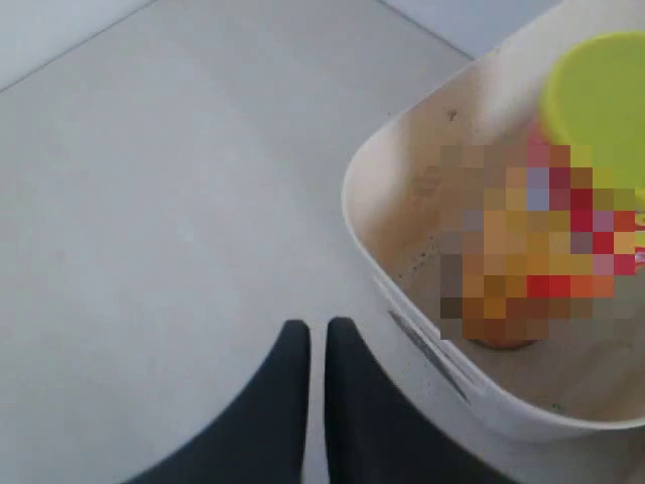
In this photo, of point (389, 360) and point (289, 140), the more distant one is point (289, 140).
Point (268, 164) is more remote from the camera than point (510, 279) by 9.2 in.
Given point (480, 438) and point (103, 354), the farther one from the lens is point (103, 354).
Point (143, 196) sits 19.0 in from the camera.
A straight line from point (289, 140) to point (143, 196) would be 5.9 in long.
